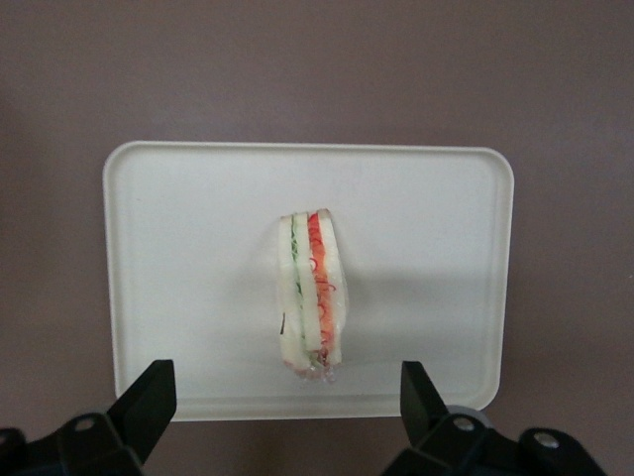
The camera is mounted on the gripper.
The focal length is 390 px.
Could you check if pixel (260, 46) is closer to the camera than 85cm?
yes
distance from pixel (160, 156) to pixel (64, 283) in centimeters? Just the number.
15.1
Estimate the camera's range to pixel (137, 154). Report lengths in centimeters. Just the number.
34.7
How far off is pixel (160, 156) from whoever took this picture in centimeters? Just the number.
34.9
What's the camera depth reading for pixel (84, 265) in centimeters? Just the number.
35.8
